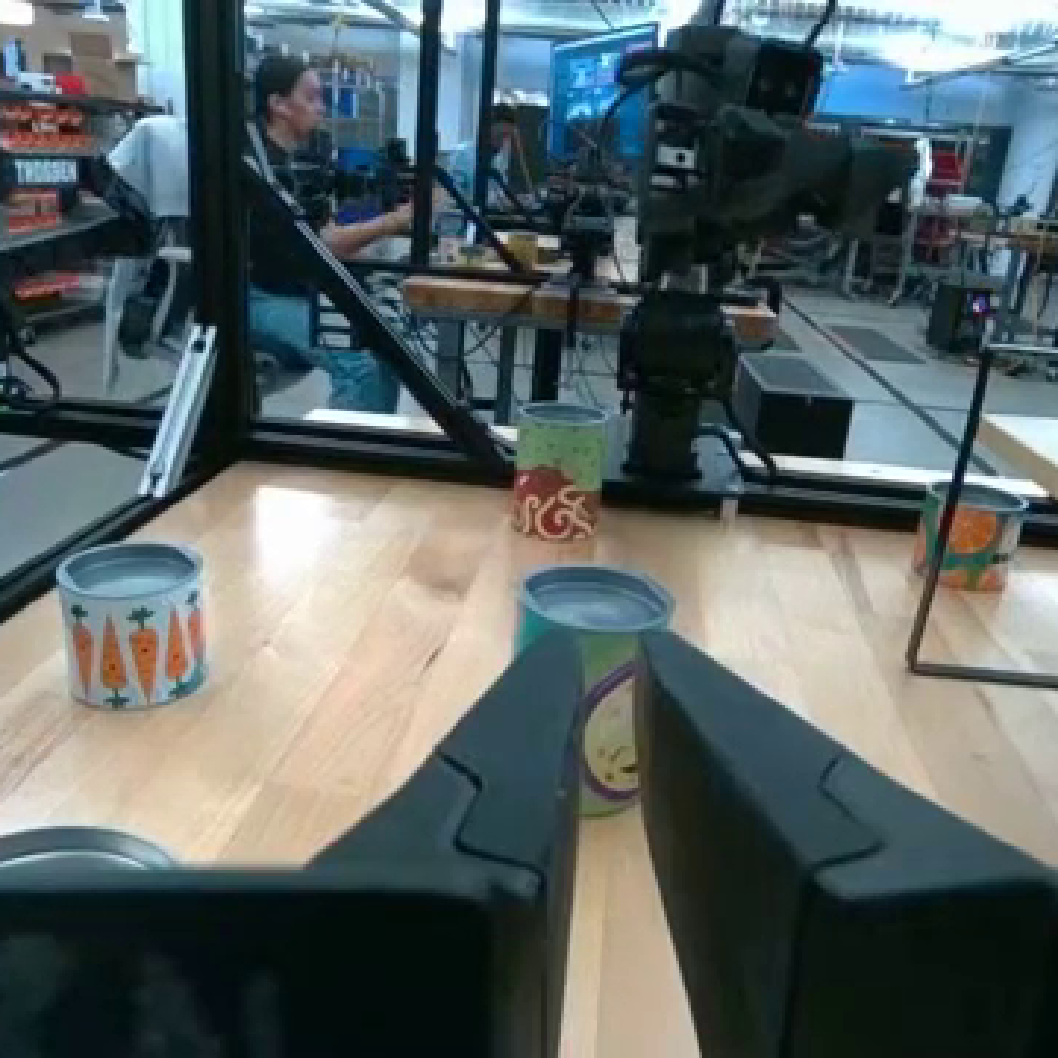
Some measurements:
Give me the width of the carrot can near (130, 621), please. 59 mm.
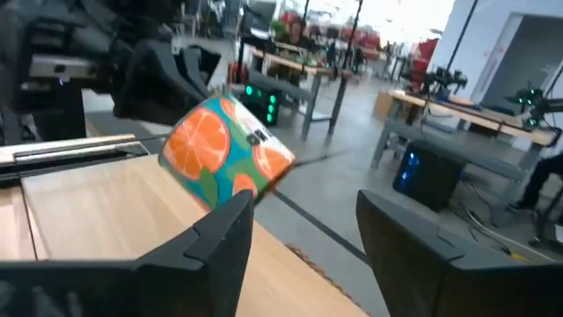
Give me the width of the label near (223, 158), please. 59 mm.
